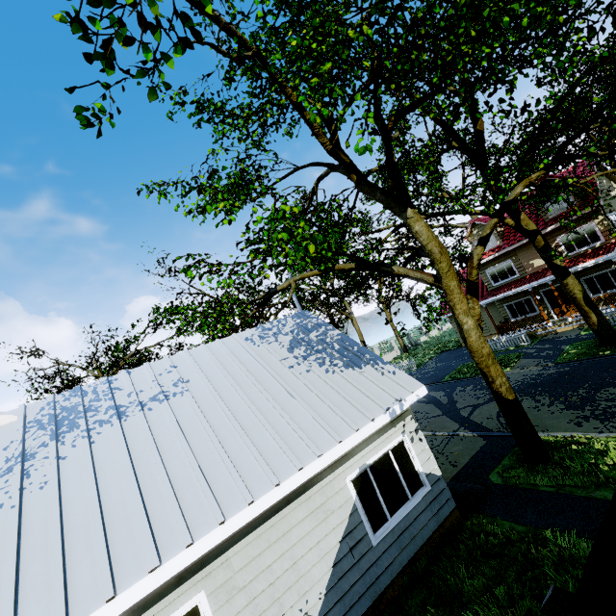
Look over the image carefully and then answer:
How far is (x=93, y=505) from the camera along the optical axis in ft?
16.0

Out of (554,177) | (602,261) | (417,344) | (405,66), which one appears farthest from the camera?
(417,344)

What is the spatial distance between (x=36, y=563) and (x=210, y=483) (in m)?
2.37

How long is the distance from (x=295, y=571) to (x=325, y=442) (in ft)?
7.10

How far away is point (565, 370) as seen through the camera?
45.6 ft

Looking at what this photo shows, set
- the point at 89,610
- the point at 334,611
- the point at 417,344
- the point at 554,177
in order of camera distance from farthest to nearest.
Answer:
the point at 417,344, the point at 554,177, the point at 334,611, the point at 89,610

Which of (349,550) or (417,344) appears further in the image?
(417,344)

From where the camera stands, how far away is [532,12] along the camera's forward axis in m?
5.46

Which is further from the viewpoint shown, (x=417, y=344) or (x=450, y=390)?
(x=417, y=344)

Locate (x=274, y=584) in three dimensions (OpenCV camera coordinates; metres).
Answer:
(-0.56, 4.68, 5.21)

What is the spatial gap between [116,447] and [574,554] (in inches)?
336

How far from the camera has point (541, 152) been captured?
970 centimetres

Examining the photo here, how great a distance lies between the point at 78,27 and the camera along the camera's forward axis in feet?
9.61

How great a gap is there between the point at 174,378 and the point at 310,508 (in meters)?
4.31

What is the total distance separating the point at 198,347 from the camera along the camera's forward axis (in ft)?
28.8

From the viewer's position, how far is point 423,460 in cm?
746

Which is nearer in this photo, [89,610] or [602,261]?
[89,610]

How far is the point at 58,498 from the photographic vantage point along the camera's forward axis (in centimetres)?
498

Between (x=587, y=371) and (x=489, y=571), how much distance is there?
1118cm

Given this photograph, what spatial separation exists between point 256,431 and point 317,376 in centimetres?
215

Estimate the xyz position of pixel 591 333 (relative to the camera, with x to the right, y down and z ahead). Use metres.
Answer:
(15.50, 1.39, 16.84)

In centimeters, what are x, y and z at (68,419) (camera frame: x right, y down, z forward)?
(-500, 232, 644)

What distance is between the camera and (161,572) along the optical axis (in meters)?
4.23
